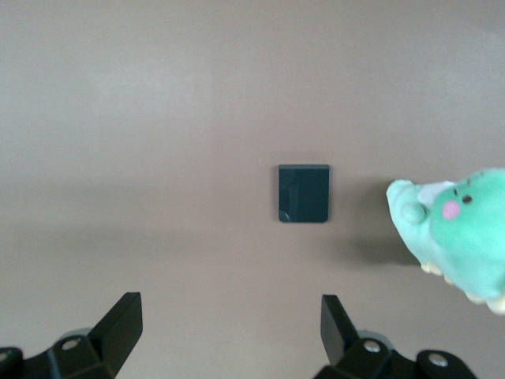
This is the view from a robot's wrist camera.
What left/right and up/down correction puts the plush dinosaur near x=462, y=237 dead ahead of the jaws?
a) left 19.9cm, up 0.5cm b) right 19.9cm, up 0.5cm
b) right 19.9cm, up 0.5cm
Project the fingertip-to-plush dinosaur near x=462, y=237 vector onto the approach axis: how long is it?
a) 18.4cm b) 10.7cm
b) 10.7cm
